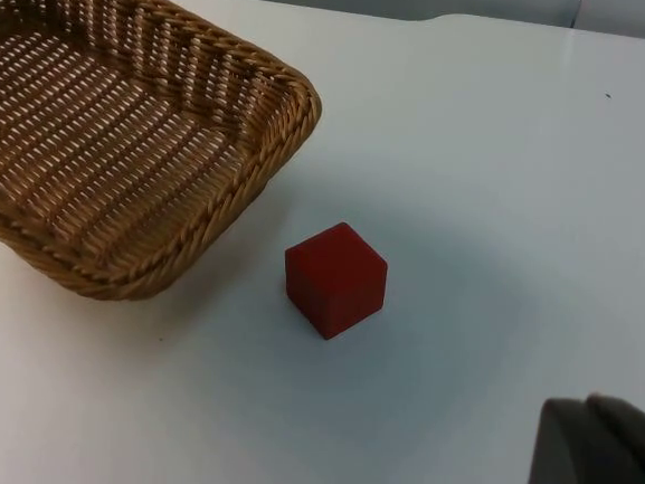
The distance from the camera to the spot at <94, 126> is 550 mm.
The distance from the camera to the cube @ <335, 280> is 438 mm.
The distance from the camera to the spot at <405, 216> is 551 mm.
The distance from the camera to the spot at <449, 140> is 618 mm.
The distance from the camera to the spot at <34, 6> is 590 mm.
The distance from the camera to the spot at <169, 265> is 395 mm.
